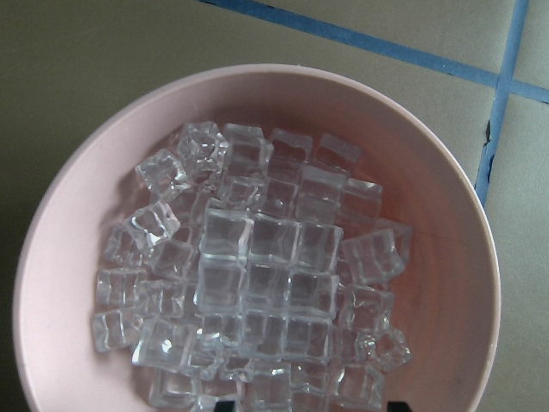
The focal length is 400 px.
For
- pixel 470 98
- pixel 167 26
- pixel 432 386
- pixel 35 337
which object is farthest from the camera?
pixel 470 98

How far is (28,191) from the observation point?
0.793 ft

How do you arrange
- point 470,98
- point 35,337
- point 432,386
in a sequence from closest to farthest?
point 35,337 → point 432,386 → point 470,98

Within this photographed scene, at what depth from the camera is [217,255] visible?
0.203 metres

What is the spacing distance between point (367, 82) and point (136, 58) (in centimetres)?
15.0

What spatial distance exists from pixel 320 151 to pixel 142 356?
139 mm

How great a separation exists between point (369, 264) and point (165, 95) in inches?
5.37

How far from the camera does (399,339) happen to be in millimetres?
223

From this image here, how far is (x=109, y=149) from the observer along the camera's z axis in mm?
167

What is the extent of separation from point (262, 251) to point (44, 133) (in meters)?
0.154

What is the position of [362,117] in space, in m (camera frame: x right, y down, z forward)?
(0.041, -0.041, 0.185)

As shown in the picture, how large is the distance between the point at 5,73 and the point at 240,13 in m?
0.147

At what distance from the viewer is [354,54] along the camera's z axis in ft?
0.874

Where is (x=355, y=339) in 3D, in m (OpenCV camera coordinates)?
(0.044, 0.073, 0.218)

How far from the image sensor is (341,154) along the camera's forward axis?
0.217 meters

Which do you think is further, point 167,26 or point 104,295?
point 167,26

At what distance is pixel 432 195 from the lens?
0.644 feet

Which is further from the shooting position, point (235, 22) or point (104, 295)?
point (235, 22)

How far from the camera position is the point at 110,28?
0.808 feet

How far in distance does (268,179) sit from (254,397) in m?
0.116

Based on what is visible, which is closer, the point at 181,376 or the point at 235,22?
the point at 181,376

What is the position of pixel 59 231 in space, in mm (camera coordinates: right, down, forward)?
(-90, 11, 167)

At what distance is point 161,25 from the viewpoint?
250 millimetres
